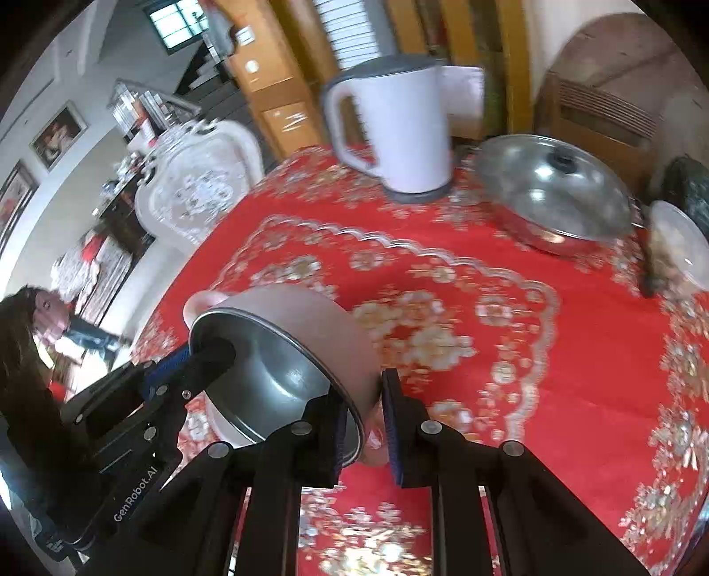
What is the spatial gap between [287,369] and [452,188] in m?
0.442

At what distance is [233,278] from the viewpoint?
48.8cm

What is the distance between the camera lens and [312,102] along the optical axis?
0.881 m

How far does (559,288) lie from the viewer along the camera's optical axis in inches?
11.97

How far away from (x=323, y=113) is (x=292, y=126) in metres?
0.933

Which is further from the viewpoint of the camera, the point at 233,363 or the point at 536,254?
the point at 536,254

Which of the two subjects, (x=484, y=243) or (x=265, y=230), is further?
(x=265, y=230)

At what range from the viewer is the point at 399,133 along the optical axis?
0.348 m

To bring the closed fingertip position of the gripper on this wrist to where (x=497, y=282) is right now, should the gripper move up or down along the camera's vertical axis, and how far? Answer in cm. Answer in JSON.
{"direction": "up", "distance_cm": 6.7}

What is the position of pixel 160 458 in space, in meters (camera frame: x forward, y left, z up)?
(0.072, 0.079, -0.060)

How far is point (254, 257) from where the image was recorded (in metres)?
0.498

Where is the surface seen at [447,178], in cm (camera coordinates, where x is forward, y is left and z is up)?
(43.2, -15.3, 22.5)

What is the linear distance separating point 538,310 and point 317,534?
38.9 centimetres

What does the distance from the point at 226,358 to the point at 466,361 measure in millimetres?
258

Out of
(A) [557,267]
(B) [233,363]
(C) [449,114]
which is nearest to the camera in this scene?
(B) [233,363]

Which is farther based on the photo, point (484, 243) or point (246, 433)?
point (484, 243)

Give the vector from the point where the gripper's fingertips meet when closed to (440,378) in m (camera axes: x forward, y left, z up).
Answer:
(0.168, -0.089, -0.048)

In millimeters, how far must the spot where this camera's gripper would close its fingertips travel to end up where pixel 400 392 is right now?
31

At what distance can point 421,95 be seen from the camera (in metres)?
0.290

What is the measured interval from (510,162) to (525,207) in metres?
0.081

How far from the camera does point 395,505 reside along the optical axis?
0.235 meters

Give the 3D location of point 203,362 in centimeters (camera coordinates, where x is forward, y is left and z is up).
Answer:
(12.2, 8.2, -3.0)

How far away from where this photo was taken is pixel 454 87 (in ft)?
2.120

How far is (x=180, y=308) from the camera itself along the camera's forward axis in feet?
1.634

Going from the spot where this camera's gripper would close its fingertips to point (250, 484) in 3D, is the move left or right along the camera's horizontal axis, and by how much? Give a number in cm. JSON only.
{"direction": "left", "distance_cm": 3.5}

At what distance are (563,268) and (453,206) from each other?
21.1cm

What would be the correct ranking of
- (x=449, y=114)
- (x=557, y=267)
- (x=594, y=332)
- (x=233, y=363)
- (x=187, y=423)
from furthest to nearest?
1. (x=449, y=114)
2. (x=187, y=423)
3. (x=557, y=267)
4. (x=594, y=332)
5. (x=233, y=363)
